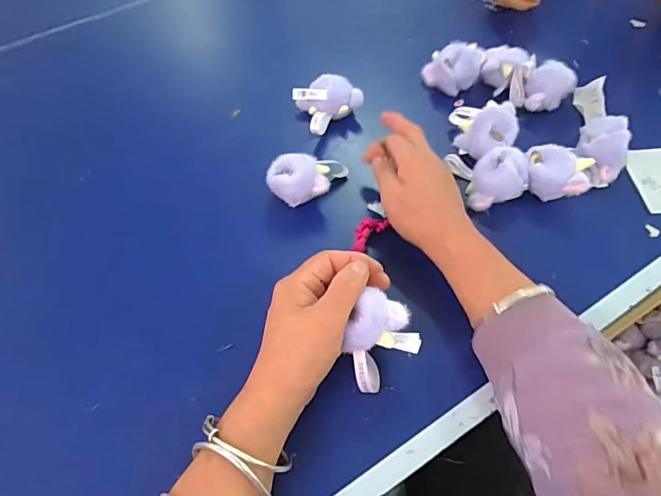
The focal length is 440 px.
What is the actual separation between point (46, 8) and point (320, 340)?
0.885m

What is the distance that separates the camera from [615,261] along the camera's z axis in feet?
1.375

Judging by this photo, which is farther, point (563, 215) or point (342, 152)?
point (342, 152)

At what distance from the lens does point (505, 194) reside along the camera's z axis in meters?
0.439

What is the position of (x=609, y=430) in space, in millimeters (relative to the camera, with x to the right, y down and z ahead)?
(167, 110, 266)

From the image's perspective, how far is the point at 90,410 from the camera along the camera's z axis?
0.467 metres

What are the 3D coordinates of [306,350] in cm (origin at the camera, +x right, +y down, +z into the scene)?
(-1.7, 7.1, 31.0)

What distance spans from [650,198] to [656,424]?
28.1cm

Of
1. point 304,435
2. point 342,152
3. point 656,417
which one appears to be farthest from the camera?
point 342,152

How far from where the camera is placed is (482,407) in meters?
0.348

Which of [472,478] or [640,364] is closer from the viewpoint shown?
[472,478]

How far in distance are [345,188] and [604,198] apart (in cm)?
26.8

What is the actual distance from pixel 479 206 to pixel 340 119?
0.643 feet

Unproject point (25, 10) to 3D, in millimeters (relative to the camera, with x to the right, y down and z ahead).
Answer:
(-565, -439, 819)

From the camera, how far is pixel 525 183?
17.36 inches

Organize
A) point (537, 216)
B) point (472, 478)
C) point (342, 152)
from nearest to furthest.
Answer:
1. point (472, 478)
2. point (537, 216)
3. point (342, 152)

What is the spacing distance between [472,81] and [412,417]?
1.305 feet

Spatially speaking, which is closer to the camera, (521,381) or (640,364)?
(521,381)

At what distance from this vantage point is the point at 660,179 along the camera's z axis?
46.7cm

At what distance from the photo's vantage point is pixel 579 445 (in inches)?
10.61

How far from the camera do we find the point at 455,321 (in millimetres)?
391

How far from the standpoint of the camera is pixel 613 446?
26.1 cm

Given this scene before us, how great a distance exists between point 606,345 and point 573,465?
0.086 meters
